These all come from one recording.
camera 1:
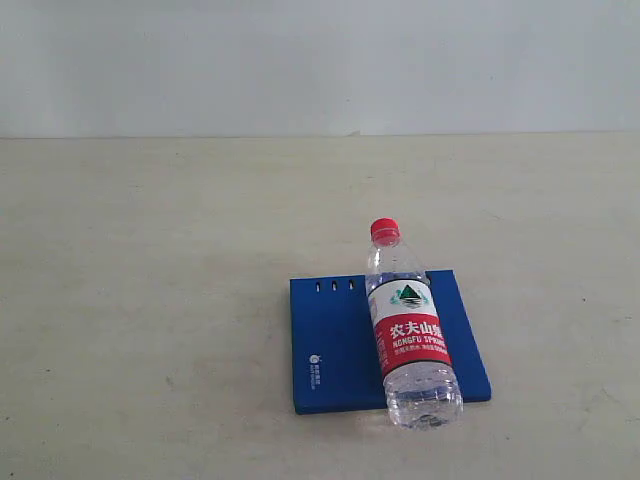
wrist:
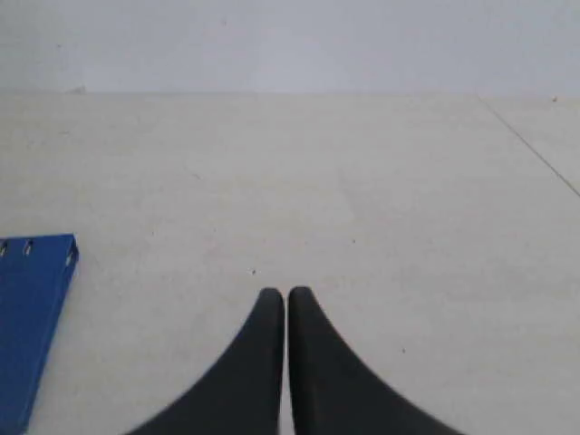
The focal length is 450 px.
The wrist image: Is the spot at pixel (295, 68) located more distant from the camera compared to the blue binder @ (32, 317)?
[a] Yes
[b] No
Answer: a
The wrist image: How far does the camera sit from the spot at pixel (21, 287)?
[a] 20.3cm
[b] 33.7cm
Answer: b
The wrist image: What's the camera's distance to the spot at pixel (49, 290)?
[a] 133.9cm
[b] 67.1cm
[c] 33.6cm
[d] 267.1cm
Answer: c
